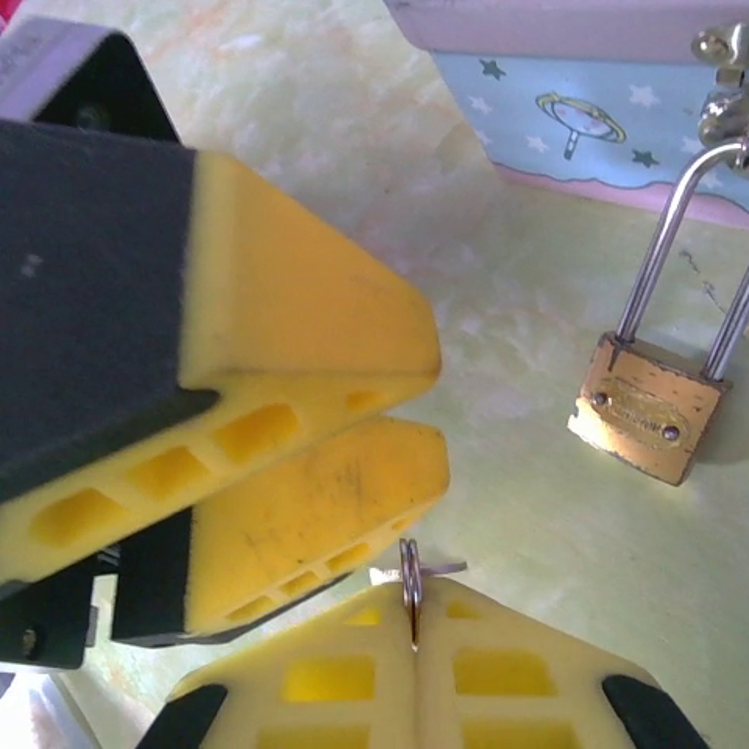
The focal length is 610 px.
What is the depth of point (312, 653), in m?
0.071
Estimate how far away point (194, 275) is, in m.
0.067
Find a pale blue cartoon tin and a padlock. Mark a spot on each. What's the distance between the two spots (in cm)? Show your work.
Pale blue cartoon tin: pixel (582, 94), depth: about 13.7 cm
Padlock: pixel (645, 406), depth: about 13.6 cm
Gap across the image: about 7.2 cm
Depth gap = 13.7 - 13.6 = 0.1 cm
Straight-line distance = sqrt(gap across the image^2 + depth gap^2) = sqrt(7.2^2 + 0.1^2) = 7.2 cm
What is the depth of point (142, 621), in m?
0.118
